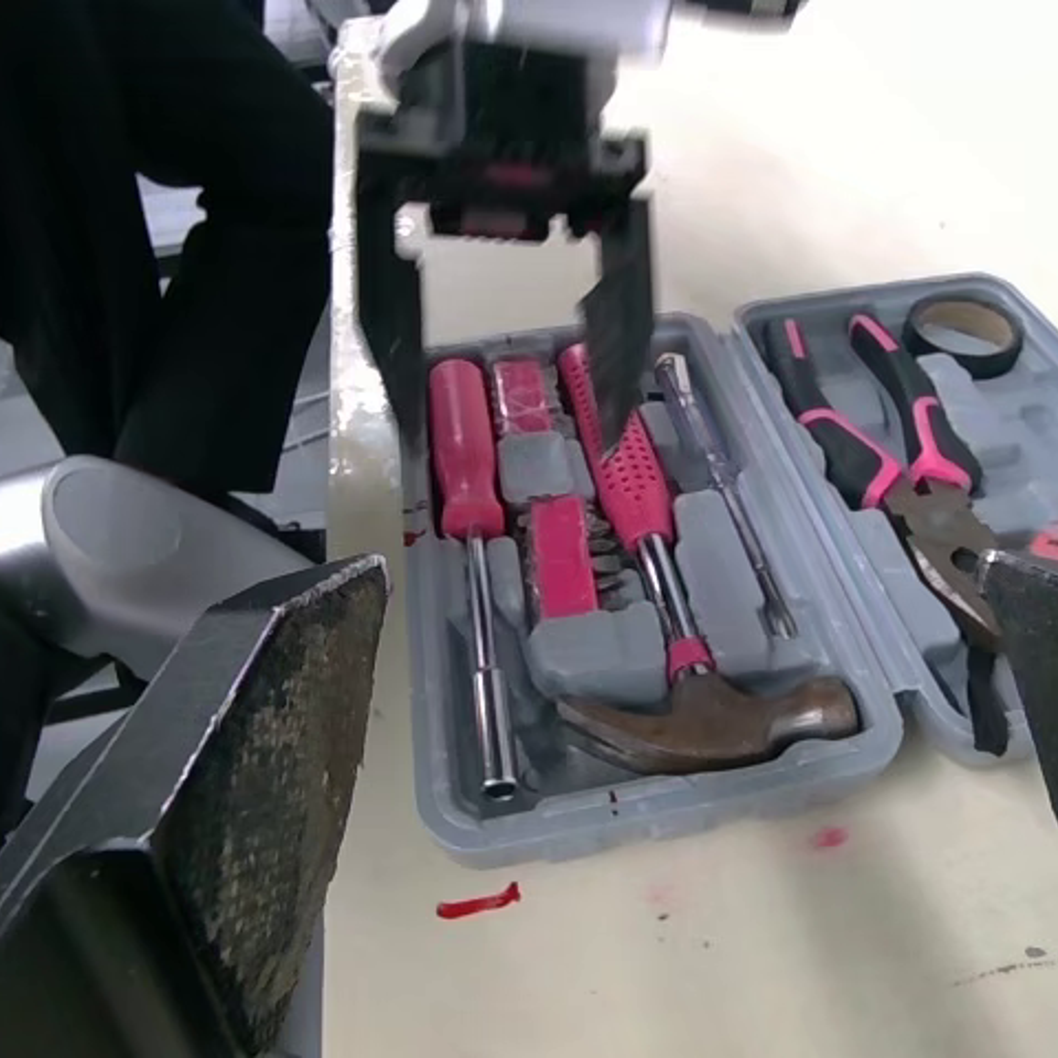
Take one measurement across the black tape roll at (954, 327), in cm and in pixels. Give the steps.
True span ≈ 4.2 cm
Edges: (911, 311), (1018, 352)
Span in pixels = √((1018 − 911)² + (352 − 311)²) = 115 px
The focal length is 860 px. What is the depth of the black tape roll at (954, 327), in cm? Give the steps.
Distance = focal length × true span ÷ span in pixels = 860 × 4.2 ÷ 115 = 31.4 cm
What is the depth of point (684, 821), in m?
0.208
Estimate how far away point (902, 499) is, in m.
0.269
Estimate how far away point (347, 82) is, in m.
0.621
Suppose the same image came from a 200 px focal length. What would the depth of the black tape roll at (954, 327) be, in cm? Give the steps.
Distance = focal length × true span ÷ span in pixels = 200 × 4.2 ÷ 115 = 7.3 cm
